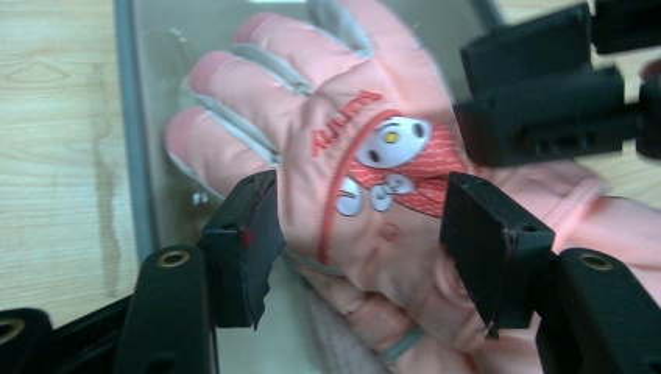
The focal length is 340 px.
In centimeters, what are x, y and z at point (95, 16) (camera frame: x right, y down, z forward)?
(-15.4, -11.2, 22.0)

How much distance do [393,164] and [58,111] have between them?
205 millimetres

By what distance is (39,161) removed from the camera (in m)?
0.184

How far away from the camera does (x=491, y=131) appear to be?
9.9 centimetres

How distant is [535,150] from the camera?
96mm

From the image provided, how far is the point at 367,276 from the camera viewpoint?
113mm

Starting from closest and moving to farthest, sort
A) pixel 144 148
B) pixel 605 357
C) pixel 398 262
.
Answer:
1. pixel 605 357
2. pixel 398 262
3. pixel 144 148

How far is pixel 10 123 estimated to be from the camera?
186mm

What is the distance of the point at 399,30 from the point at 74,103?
0.194m

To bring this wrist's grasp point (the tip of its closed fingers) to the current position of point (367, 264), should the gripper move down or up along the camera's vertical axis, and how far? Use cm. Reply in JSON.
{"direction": "down", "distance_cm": 1.9}

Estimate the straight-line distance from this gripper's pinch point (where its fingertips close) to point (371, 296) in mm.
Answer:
40

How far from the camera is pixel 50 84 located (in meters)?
0.200

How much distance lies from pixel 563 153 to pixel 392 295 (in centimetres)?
6.5

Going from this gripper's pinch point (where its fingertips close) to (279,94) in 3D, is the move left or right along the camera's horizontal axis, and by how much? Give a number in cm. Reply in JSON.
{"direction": "left", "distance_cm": 2.6}

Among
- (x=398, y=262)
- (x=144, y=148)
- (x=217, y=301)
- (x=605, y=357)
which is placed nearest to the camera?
(x=605, y=357)

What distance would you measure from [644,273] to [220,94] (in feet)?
0.456

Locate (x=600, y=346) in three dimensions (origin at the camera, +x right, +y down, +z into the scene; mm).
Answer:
(39, 23, 48)

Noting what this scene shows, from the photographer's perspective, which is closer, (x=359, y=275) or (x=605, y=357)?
(x=605, y=357)

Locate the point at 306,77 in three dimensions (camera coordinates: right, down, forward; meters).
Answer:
(-0.008, -0.037, 0.112)

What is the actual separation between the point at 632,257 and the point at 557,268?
0.169 ft

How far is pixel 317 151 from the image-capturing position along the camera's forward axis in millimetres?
99

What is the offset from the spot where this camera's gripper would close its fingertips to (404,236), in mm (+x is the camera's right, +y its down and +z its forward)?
(13, 7, -12)

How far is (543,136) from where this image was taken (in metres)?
0.093

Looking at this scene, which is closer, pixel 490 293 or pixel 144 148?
pixel 490 293

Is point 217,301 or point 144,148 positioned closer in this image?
point 217,301

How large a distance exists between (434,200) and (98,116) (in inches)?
7.96

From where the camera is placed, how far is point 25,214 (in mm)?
173
